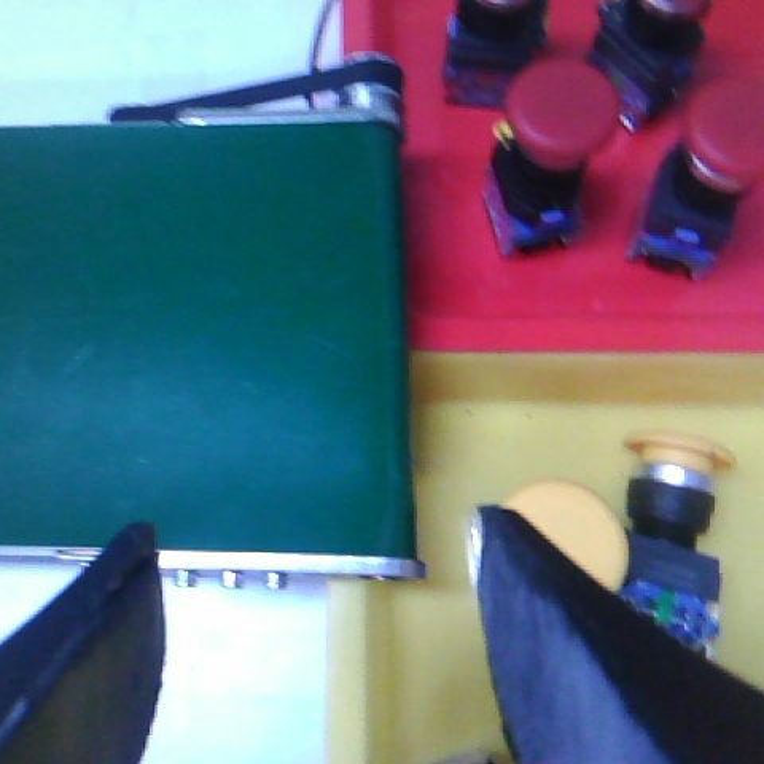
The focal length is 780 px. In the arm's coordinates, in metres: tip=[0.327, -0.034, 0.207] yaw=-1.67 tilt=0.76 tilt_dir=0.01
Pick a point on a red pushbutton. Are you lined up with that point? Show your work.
Red pushbutton: pixel (561, 102)
Spot straight below the gripper: (383, 638)
Offset right in the image ≈ 0.072 m
Offset up in the image ≈ 0.162 m
Image right, in the arm's axes = (cos(yaw), sin(yaw)) = (cos(-1.67), sin(-1.67)) = (-0.099, -0.995)
Image up, in the arm's axes = (-sin(yaw), cos(yaw)) = (0.995, -0.099)
Move = offset right × image right + offset up × image up = 0.072 × (-0.099, -0.995) + 0.162 × (0.995, -0.099) = (0.154, -0.088) m
Goal = tip + move = (0.327, -0.034) + (0.154, -0.088) = (0.481, -0.122) m
Distance to move = √(0.154² + (-0.088)²) = 0.177 m
Lined up (within 0.02 m)? 0.177 ≥ 0.02, so no
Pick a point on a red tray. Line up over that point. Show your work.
Red tray: pixel (578, 298)
Spot straight below the gripper: (383, 638)
Offset right in the image ≈ 0.089 m
Offset up in the image ≈ 0.130 m
Image right, in the arm's axes = (cos(yaw), sin(yaw)) = (cos(-1.67), sin(-1.67)) = (-0.099, -0.995)
Image up, in the arm's axes = (-sin(yaw), cos(yaw)) = (0.995, -0.099)
Move = offset right × image right + offset up × image up = 0.089 × (-0.099, -0.995) + 0.130 × (0.995, -0.099) = (0.121, -0.101) m
Goal = tip + move = (0.327, -0.034) + (0.121, -0.101) = (0.448, -0.135) m
Distance to move = √(0.121² + (-0.101)²) = 0.158 m
Lined up before the move (within 0.02 m)? 0.158 ≥ 0.02, so no
